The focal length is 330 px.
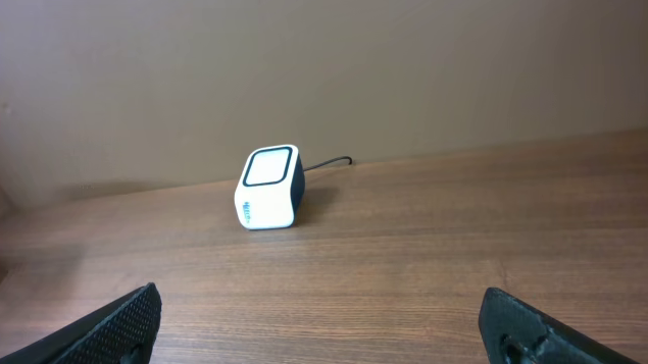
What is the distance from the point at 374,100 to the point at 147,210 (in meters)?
0.490

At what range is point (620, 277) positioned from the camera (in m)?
0.292

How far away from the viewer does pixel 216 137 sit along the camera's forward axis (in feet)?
2.170

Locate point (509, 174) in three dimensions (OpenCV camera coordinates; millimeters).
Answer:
(269, -10, 480)

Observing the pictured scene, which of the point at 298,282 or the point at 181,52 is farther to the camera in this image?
the point at 181,52

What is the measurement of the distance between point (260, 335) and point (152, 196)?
0.521 metres

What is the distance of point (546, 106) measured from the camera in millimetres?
523

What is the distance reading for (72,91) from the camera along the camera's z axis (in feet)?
2.201

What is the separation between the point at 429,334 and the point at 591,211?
0.250m

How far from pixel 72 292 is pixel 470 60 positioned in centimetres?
67.7

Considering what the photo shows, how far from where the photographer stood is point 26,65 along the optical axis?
66.2 cm

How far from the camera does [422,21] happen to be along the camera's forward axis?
0.498 metres

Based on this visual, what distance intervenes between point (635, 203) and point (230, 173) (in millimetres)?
637

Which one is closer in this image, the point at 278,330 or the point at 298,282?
the point at 278,330

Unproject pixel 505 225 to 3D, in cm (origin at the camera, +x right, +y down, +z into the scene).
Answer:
(21.1, 5.1, 38.5)

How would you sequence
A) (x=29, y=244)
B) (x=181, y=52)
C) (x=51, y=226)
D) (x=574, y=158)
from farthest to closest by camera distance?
(x=51, y=226)
(x=29, y=244)
(x=181, y=52)
(x=574, y=158)

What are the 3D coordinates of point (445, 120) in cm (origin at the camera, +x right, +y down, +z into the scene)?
(20.6, -10.4, 56.3)

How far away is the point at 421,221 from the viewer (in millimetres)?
428

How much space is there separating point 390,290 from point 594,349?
0.945 ft

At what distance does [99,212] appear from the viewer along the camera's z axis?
702 mm

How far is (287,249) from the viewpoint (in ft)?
1.442

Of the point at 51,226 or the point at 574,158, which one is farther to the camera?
the point at 51,226

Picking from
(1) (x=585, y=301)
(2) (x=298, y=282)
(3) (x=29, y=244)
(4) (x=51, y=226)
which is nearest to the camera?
(1) (x=585, y=301)
